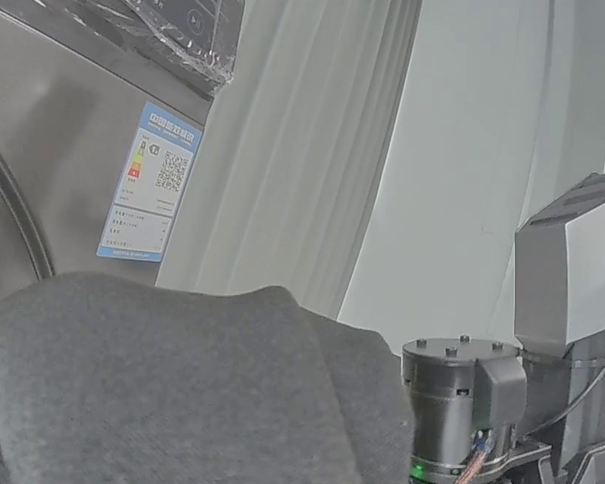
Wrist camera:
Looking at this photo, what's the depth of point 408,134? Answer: Approximately 8.2 feet.
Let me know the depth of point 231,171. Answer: Approximately 3.4 feet.
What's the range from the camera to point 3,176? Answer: Approximately 0.5 feet.
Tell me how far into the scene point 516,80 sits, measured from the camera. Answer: Approximately 7.7 feet.
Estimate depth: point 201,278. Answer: Approximately 3.5 feet.
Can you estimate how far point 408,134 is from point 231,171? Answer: Approximately 5.9 feet.
